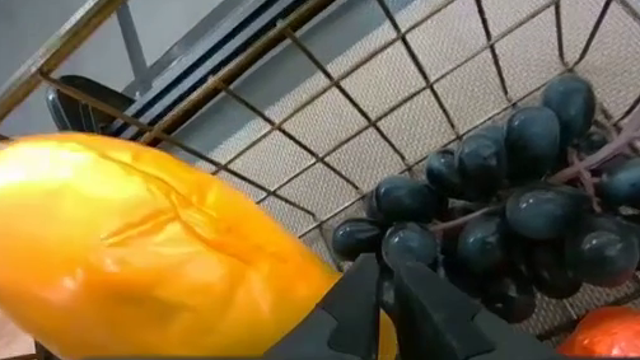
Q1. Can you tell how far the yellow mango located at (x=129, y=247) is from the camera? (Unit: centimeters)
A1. 8.7

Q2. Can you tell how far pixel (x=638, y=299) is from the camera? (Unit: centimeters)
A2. 13.7

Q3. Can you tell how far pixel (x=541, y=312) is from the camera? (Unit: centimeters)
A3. 14.9

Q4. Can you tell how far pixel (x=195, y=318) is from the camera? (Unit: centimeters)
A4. 8.9

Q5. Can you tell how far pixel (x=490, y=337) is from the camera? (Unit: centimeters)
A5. 6.0

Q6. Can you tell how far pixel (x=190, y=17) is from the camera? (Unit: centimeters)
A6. 163.6

